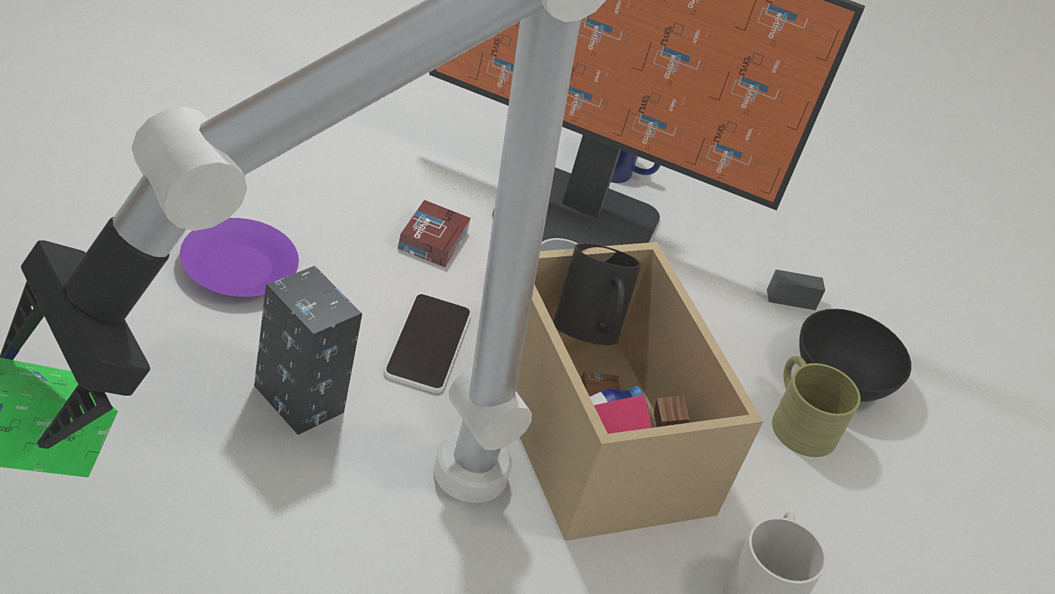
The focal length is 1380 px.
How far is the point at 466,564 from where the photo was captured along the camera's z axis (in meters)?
1.516

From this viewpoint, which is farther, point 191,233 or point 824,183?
point 824,183

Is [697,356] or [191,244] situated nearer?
[697,356]

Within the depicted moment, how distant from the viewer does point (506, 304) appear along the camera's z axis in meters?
1.376

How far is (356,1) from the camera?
2.302 meters

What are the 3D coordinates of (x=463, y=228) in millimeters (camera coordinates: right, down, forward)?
(-87, -94, 1889)

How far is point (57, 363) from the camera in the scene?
1.599 meters

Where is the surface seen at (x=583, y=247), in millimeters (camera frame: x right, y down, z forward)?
(68, -60, 1682)

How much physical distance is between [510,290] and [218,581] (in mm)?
434

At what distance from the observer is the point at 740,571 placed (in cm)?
152.2

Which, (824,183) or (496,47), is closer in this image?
(496,47)

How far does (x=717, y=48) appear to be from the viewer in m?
1.762

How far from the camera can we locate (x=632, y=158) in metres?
2.063

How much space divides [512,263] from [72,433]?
441 millimetres

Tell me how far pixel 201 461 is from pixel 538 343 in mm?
402

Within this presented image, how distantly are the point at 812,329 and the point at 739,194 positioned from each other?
0.208 m

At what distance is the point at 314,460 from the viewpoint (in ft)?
5.172
